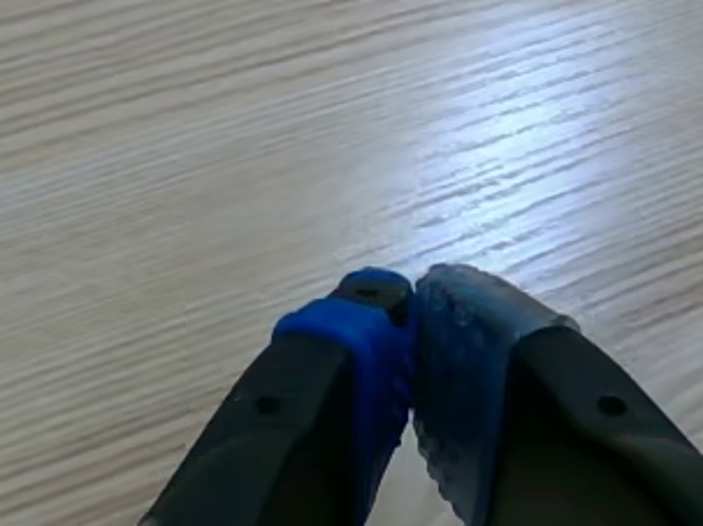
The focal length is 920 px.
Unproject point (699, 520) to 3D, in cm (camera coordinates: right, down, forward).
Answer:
(2.7, 2.0, 7.1)

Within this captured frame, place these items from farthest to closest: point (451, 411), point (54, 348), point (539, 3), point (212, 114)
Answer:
point (539, 3) → point (212, 114) → point (54, 348) → point (451, 411)

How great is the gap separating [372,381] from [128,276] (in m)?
0.090

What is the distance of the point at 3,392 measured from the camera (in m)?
0.170

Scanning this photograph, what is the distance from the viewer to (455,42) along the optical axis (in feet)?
0.722

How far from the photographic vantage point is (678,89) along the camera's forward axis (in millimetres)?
216

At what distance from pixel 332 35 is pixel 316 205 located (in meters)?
0.049

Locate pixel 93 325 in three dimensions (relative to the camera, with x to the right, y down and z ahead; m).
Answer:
(-0.050, 0.012, 0.178)

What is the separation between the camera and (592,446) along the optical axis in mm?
83

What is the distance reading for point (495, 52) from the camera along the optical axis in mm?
219

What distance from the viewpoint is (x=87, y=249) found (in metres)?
0.186

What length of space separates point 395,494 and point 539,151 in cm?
8.6

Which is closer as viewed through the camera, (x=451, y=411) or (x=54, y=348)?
(x=451, y=411)

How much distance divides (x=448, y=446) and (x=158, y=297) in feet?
0.281

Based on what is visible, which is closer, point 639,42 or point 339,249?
point 339,249

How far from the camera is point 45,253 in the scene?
0.607 feet

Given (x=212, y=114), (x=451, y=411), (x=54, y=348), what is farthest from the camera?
(x=212, y=114)

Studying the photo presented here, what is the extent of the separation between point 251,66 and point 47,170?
5.3cm

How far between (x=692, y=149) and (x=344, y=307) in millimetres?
128

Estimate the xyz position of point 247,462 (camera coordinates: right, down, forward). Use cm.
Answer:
(-0.9, 1.8, 8.0)

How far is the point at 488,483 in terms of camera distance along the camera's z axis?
105mm

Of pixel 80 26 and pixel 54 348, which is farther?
pixel 80 26

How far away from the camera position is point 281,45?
0.217 m
